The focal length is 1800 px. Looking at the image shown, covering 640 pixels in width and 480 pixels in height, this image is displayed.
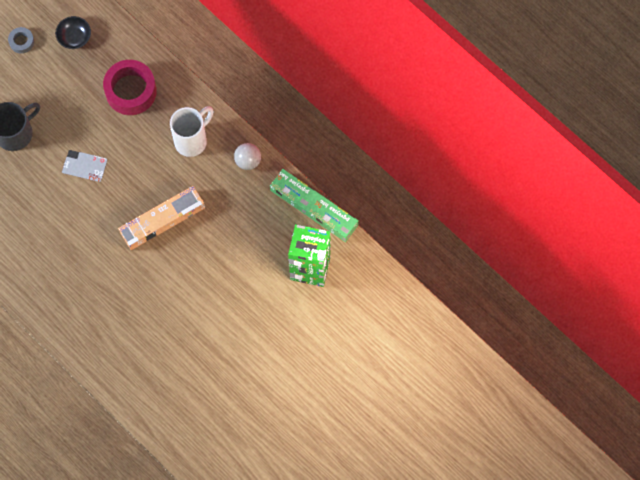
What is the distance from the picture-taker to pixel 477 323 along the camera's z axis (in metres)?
4.404

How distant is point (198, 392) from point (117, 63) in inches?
28.93

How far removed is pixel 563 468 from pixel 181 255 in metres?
0.907

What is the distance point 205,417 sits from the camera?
369.6 centimetres

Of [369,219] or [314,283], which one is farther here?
[369,219]

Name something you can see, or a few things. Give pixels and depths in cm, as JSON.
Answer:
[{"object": "box", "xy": [314, 205], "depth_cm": 378.7}, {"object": "mug", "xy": [190, 130], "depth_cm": 387.4}]

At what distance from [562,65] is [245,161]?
45.10 inches

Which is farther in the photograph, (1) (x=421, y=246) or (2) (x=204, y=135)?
(1) (x=421, y=246)

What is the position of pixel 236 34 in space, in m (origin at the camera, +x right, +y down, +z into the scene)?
(-0.214, -0.527, 4.624)

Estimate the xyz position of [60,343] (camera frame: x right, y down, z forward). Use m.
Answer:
(-0.539, 0.215, 3.743)

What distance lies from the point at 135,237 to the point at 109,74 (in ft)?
1.207

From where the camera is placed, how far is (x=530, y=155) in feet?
11.936

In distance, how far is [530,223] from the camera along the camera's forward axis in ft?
12.992

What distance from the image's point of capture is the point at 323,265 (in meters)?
3.616

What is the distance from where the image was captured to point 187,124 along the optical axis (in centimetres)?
385.8

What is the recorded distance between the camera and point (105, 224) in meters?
3.817

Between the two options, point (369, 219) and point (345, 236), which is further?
point (369, 219)

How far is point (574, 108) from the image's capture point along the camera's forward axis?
456.5 centimetres
